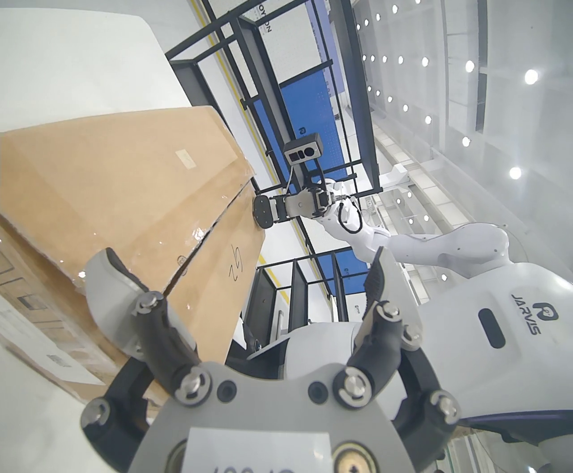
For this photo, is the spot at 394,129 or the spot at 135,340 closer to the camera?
I'd say the spot at 135,340.

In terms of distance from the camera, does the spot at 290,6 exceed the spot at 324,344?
yes

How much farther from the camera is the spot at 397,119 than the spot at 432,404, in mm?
The spot at 397,119 is 5262 millimeters farther back.

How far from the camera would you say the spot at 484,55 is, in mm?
3018 millimeters.

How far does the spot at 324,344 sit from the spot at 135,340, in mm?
About 550 millimeters, straight-line.

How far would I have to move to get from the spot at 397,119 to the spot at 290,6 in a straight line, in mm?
Roughly 5852 millimeters.

